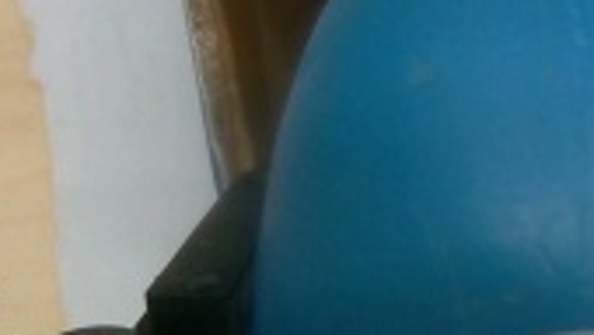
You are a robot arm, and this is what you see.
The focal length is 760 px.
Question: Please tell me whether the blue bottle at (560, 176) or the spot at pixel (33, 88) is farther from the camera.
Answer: The spot at pixel (33, 88) is deeper.

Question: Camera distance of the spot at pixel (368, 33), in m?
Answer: Around 0.079 meters.

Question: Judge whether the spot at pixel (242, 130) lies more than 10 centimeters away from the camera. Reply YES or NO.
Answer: YES

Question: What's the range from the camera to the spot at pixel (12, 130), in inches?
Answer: The spot at pixel (12, 130) sits about 14.0 inches away.

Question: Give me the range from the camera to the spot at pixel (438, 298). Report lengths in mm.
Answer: Close to 67 millimeters.

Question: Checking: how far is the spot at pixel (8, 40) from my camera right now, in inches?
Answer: About 13.8 inches.

